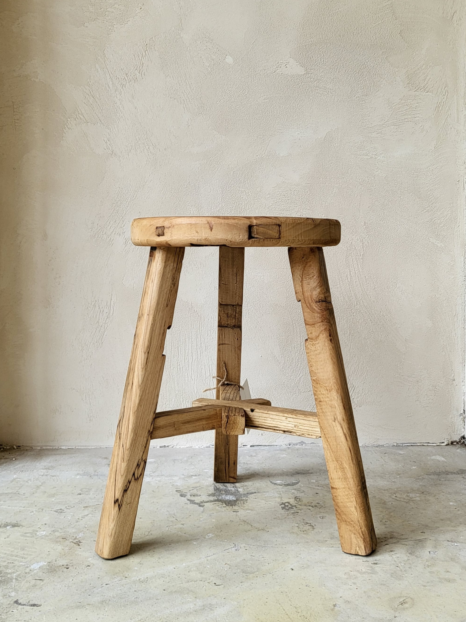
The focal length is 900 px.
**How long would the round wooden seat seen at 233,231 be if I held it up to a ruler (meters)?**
0.300 m

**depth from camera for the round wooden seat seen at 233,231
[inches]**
50.5 in

